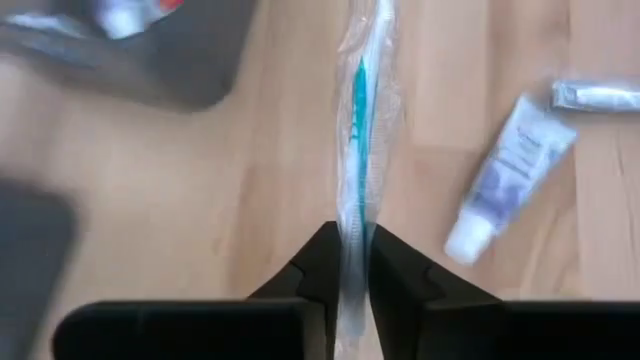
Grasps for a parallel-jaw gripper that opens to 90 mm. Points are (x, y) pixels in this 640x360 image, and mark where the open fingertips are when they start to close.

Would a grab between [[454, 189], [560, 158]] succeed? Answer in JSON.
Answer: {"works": false, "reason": "slips"}

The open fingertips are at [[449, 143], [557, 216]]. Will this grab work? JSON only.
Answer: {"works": true}

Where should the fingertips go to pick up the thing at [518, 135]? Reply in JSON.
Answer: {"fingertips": [[461, 152], [545, 206]]}

